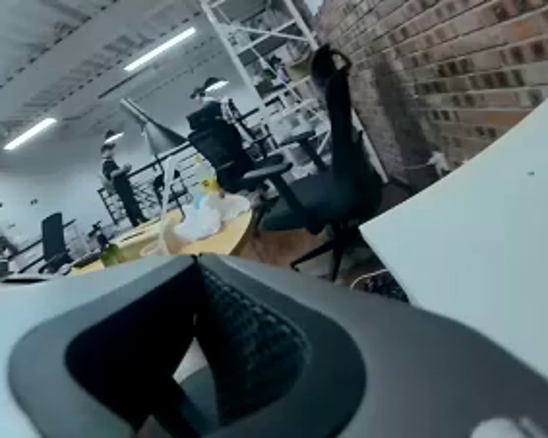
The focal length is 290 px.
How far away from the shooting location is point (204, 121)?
8.301 feet

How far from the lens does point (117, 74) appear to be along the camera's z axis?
3705mm

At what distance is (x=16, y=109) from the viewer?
3.001 metres

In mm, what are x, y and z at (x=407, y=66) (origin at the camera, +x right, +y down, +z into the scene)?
(612, -602, 1135)

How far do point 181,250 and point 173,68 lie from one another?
409.6cm

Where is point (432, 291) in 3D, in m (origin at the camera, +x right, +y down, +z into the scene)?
(0.172, 0.086, 0.330)

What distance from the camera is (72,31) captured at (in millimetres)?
2606

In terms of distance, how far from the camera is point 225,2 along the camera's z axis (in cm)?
188.2

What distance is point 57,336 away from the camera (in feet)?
0.186

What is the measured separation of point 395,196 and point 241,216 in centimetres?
151.6

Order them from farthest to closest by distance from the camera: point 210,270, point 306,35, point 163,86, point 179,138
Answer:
point 163,86
point 306,35
point 179,138
point 210,270

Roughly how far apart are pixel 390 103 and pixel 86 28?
367.8cm

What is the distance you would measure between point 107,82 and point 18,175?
2.199 metres

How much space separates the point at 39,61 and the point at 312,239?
4084 mm

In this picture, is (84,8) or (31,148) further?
(31,148)

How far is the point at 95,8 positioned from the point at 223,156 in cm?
256.9

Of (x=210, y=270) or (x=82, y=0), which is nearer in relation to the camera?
(x=210, y=270)

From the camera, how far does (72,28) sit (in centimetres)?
253.3

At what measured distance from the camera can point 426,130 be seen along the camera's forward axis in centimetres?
132.6

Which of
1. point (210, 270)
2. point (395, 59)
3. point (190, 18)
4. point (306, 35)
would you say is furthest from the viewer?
point (190, 18)

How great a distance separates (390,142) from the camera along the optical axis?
1861 millimetres

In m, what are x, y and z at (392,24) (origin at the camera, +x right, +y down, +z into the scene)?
(0.535, -0.742, 1.016)
